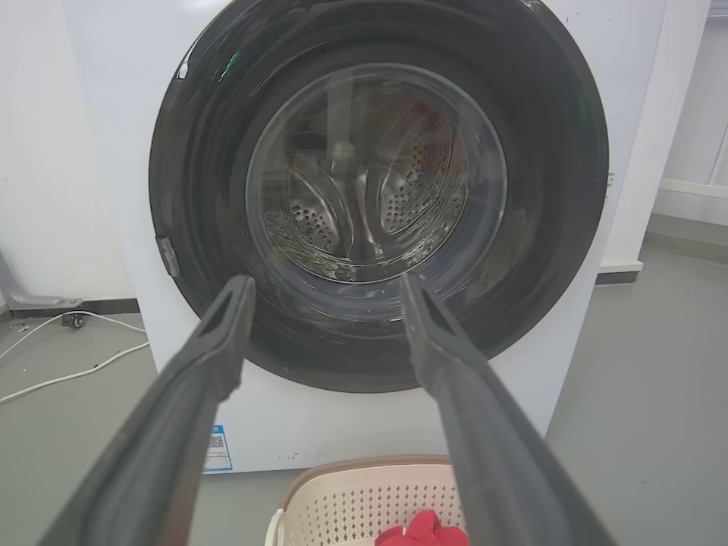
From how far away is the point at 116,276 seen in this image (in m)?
1.057

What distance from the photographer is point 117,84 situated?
35.2 cm

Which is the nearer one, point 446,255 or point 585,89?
point 585,89

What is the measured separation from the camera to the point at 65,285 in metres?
1.048

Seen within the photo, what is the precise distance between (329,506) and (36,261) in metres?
1.089

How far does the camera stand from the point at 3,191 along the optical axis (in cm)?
90.6

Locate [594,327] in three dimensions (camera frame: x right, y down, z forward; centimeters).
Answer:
(63.8, 15.0, 108.0)

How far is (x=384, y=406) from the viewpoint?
1.934ft

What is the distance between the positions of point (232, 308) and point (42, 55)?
3.706ft

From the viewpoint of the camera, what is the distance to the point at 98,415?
2.512 feet

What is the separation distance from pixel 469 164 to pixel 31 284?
50.20 inches

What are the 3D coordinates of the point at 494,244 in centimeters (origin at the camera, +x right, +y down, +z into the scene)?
(15.8, -3.5, 47.1)

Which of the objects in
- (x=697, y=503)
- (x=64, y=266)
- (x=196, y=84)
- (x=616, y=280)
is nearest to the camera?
(x=196, y=84)

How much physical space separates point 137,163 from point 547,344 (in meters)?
0.593

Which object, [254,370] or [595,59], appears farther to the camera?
[254,370]

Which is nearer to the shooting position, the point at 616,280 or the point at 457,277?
the point at 457,277

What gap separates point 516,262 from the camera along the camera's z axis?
467 mm

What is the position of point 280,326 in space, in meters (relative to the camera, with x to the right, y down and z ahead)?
(-0.108, 0.068, 0.472)

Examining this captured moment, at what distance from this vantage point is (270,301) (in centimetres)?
46.5

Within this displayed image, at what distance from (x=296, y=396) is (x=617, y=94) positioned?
1.842ft

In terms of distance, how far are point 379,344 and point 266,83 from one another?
340 mm

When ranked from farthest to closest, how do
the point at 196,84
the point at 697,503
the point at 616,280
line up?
1. the point at 616,280
2. the point at 697,503
3. the point at 196,84

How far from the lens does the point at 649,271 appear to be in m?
1.367
